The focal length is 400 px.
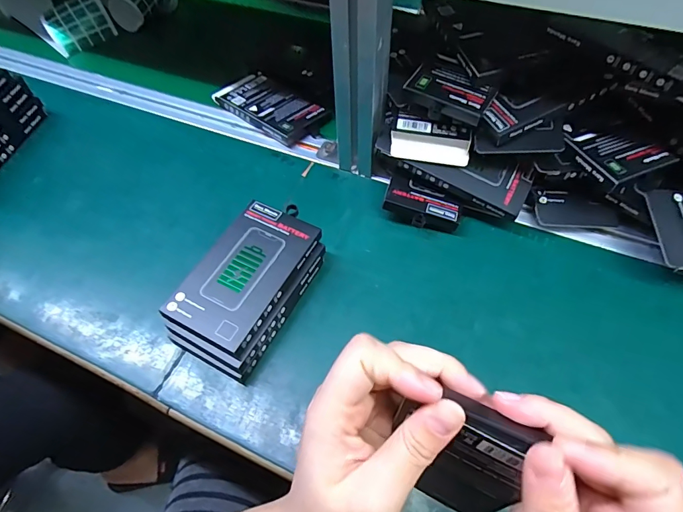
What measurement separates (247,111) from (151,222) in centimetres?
18.2

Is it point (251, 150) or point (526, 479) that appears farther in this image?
point (251, 150)

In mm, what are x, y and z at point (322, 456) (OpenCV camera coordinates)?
(-9, 93, 187)

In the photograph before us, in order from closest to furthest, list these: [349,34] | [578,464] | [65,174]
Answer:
[578,464] < [349,34] < [65,174]

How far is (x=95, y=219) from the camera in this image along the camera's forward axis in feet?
1.424

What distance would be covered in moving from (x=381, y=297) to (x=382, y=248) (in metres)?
0.055

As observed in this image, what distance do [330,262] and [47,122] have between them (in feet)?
1.438

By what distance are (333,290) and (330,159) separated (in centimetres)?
17.1

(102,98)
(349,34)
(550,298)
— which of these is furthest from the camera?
(102,98)

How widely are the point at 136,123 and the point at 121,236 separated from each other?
0.580 feet

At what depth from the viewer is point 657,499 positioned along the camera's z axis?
0.515 feet

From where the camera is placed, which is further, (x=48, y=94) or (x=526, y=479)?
(x=48, y=94)

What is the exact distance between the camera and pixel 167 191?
458 millimetres

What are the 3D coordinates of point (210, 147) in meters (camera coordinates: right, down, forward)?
(-0.162, -0.135, 0.498)

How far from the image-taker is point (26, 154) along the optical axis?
0.502 metres

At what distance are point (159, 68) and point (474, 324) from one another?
66.5 cm

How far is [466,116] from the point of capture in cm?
36.7

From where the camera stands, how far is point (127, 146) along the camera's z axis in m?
0.504

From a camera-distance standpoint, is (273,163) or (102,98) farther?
(102,98)

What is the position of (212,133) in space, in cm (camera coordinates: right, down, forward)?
(-16.4, -15.7, 51.4)

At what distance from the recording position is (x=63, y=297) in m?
0.386

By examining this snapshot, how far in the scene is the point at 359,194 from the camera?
1.472 feet

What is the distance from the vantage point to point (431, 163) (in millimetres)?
397
